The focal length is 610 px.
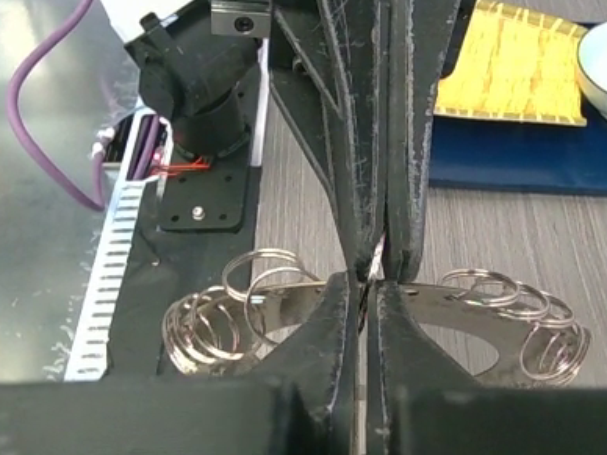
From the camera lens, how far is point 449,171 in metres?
0.52

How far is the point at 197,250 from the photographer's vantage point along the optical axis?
0.51m

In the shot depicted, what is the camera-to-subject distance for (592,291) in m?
0.44

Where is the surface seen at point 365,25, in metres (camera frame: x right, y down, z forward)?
(0.014, -0.044, 0.134)

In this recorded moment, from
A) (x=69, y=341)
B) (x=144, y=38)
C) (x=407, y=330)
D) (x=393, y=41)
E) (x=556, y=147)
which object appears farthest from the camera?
(x=556, y=147)

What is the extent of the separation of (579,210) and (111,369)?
38.4 cm

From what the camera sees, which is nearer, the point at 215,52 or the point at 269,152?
the point at 215,52

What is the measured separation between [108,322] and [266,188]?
0.541ft

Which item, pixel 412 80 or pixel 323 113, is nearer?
pixel 412 80

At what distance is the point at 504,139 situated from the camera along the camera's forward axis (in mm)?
531

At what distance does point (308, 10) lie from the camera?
0.543 ft

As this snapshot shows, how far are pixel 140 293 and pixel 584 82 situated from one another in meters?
0.40

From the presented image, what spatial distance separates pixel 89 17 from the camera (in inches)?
27.24

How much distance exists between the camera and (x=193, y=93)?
1.489 feet

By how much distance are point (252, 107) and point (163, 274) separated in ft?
0.59

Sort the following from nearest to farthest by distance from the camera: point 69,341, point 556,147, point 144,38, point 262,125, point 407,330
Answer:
point 407,330 < point 144,38 < point 69,341 < point 556,147 < point 262,125

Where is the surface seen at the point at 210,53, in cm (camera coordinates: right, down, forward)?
(-6.6, -12.6, 45.3)

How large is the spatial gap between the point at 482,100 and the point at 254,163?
21.3cm

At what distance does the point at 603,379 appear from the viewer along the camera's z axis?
40.8 centimetres

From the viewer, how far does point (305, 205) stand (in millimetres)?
521

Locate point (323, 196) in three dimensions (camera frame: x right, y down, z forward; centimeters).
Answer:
(1.8, -2.7, 52.5)

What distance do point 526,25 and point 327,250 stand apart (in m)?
0.30

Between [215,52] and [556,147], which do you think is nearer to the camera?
[215,52]
